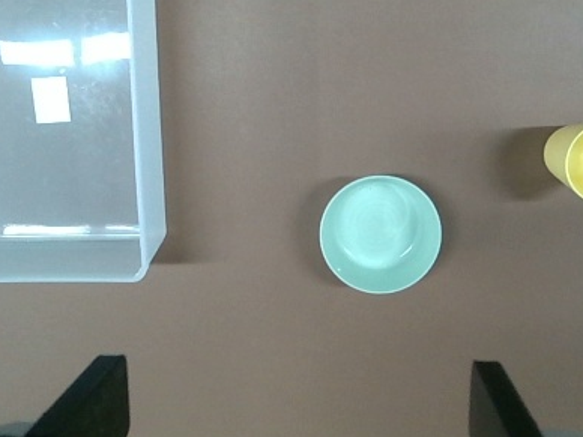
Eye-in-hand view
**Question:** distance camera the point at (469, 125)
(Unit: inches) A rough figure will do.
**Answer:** roughly 23 inches

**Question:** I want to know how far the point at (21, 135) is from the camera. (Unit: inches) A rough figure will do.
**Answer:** roughly 24 inches

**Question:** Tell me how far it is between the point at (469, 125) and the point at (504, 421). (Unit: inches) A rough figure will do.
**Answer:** roughly 20 inches

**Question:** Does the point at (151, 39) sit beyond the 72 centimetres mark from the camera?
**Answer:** nope

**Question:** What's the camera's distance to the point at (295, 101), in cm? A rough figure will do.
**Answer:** roughly 59 centimetres

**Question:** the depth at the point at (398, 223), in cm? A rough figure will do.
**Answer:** roughly 61 centimetres

